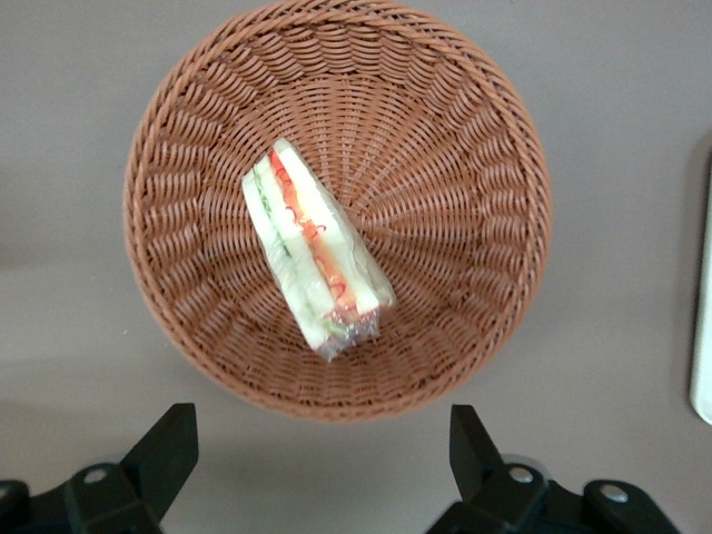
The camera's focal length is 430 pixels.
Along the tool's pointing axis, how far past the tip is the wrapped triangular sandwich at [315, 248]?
about 10.1 cm
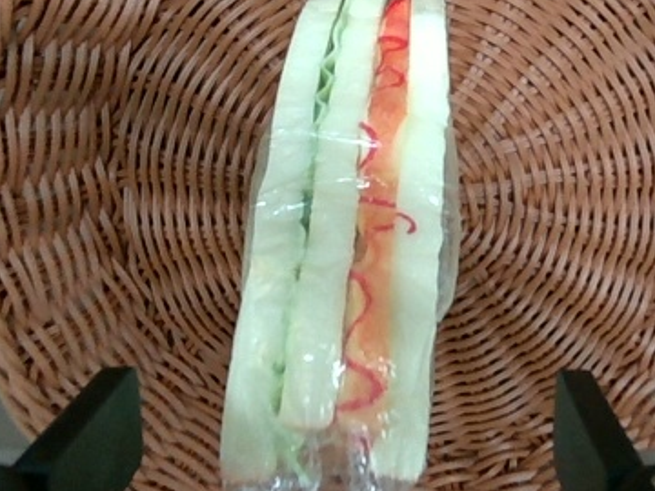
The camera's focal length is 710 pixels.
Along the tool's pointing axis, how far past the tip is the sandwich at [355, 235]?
about 2.1 cm
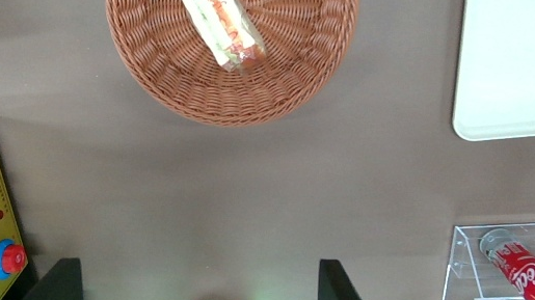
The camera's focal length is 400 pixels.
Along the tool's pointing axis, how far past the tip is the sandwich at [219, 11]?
about 29.5 cm
